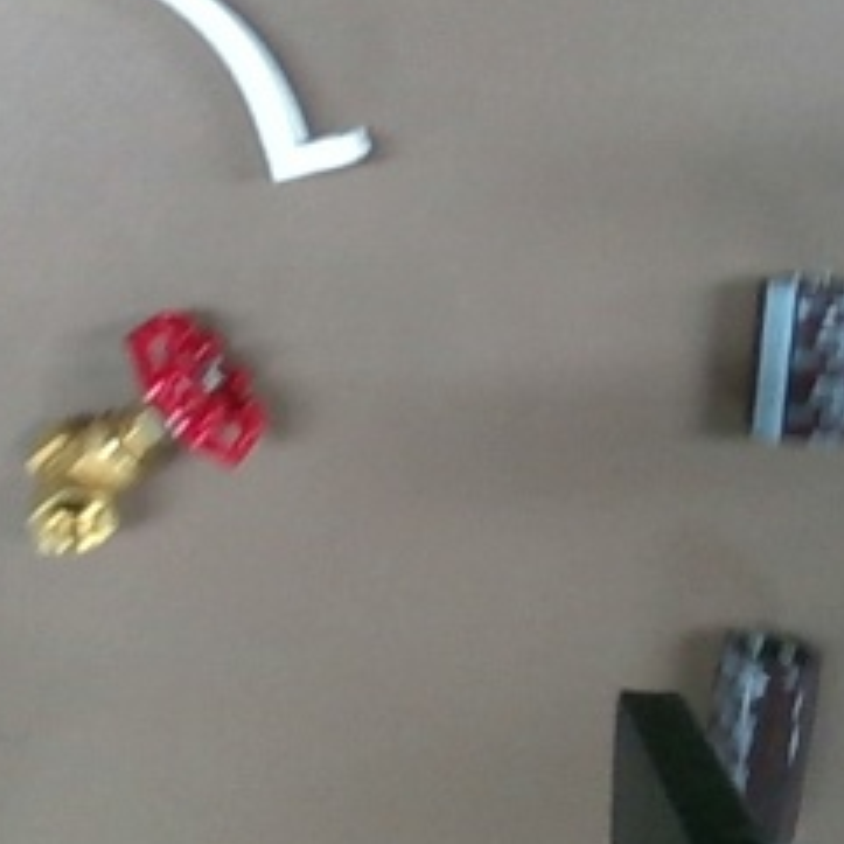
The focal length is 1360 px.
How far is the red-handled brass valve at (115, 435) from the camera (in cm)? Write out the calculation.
True size ≈ 6.9 cm
Edges: (39, 481), (235, 366)
Size in pixels = √((235 − 39)² + (481 − 366)²) = 227 px
Depth = focal length × true size ÷ size in pixels = 1360 × 6.9 ÷ 227 = 41.3 cm
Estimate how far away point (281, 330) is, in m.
0.431
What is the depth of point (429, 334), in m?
0.428
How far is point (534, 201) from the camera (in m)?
0.421
